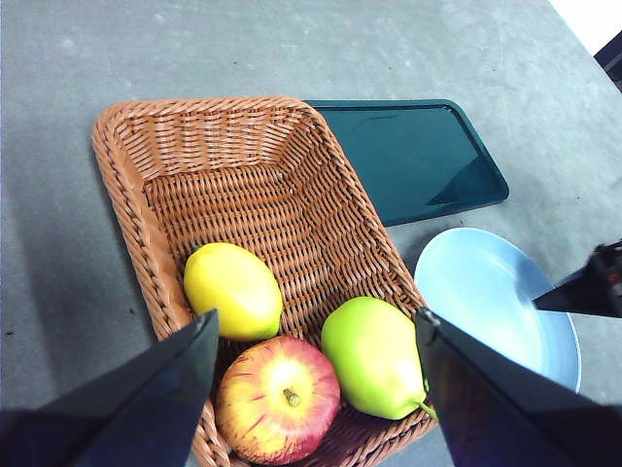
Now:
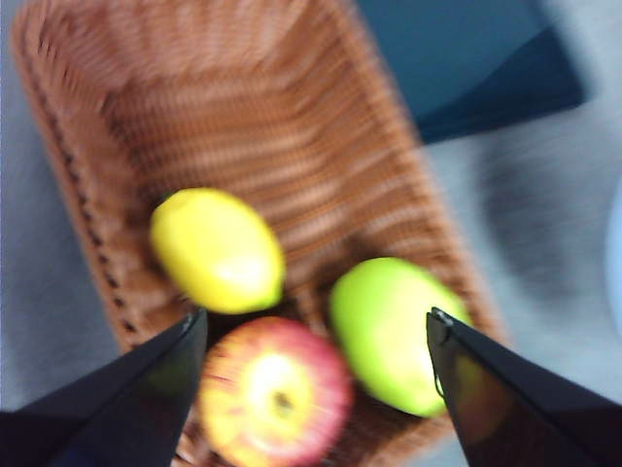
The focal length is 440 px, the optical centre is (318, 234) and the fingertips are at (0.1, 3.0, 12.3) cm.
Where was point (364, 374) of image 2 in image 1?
[352, 381]
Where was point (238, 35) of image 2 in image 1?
[247, 140]
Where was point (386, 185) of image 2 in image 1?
[363, 245]
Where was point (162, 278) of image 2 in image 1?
[190, 312]
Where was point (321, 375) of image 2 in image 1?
[322, 373]
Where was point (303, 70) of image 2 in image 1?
[294, 166]
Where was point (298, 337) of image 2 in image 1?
[304, 346]
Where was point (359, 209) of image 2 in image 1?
[340, 266]
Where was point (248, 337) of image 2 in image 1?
[265, 345]
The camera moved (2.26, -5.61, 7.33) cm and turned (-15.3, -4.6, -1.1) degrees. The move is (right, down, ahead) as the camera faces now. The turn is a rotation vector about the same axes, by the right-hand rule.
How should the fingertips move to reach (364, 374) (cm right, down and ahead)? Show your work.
Match in image 1: (352, 381)
Lens distortion: small
Without the rotation = (352, 381) rotated by (15.3, 4.6, 1.1) degrees = (384, 260)
Shift in y = 260 − 374 = -114 px
Pixels from centre = 260 − 234 = 26 px
Depth = (focal length × move down − pixels from centre × move ahead) ÷ shift = (440 × (-5.61) − 26 × 7.33) ÷ (-114) = (-2468.4 − 190.58) ÷ (-114) = -2658.98 ÷ (-114) = 23.3 cm
Right of the camera = (x − centre x) × depth ÷ focal length = (364 − 318) × 23.3 ÷ 440 = 2.4 cm
Down from the camera = (y − centre y) × depth ÷ focal length = (374 − 234) × 23.3 ÷ 440 = 7.4 cm
From the fingertips = (right, down, depth) − fingertips = (2.4, 7.4, 23.3) − (0.1, 3.0, 12.3) = (2.3, 4.4, 11.0) cm
Would closing now pinch that exact spot? no
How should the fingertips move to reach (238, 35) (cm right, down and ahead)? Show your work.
Match in image 1: (247, 140)
Lens distortion: small
Without the rotation = (247, 140) rotated by (15.3, 4.6, 1.1) degrees = (281, 7)
Shift in x = 281 − 238 = 43 px
Pixels from centre = 281 − 318 = -37 px
Depth = (focal length × move right − pixels from centre × move ahead) ÷ shift = (440 × 2.26 − (-37) × 7.33) ÷ 43 = (994.4 − (-271.21)) ÷ 43 = 1265.61 ÷ 43 = 29.4 cm
Right of the camera ≈ -5.3 cm
Down from the camera ≈ -13.1 cm
From the fingertips = (right, down, depth) − fingertips = (-5.3, -13.1, 29.4) − (0.1, 3.0, 12.3) = (-5.4, -16.1, 17.1) cm
Would closing now pinch that exact spot? no
